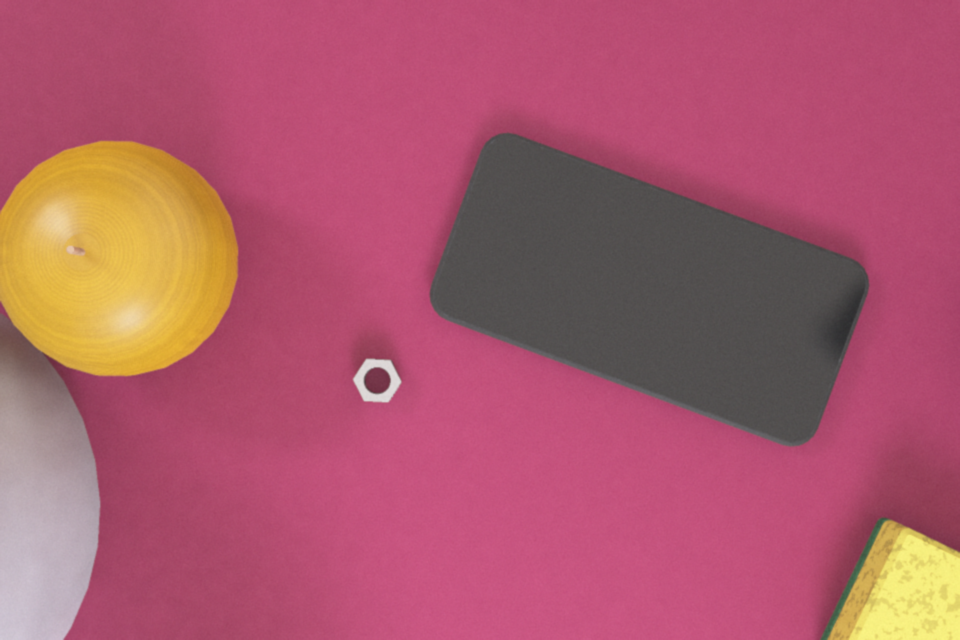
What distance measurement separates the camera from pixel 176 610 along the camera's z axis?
0.46 m

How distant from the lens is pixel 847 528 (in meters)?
0.45

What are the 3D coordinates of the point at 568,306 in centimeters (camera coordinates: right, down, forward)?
(3.4, -0.5, 44.7)

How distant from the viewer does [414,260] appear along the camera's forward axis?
0.46m

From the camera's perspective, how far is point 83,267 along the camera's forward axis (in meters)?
0.38

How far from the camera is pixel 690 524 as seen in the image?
45.5 cm

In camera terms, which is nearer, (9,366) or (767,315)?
(9,366)

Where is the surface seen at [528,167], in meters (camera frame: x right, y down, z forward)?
(0.019, -0.059, 0.448)

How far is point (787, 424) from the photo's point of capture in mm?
447

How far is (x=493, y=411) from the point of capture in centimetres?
45.5

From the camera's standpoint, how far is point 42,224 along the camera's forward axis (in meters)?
0.38

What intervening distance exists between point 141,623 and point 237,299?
0.435ft

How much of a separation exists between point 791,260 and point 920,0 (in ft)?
0.38

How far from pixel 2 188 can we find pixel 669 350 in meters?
0.27

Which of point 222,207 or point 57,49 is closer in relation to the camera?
point 222,207

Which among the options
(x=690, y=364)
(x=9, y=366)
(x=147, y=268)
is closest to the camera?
(x=147, y=268)

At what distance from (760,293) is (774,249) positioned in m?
0.02
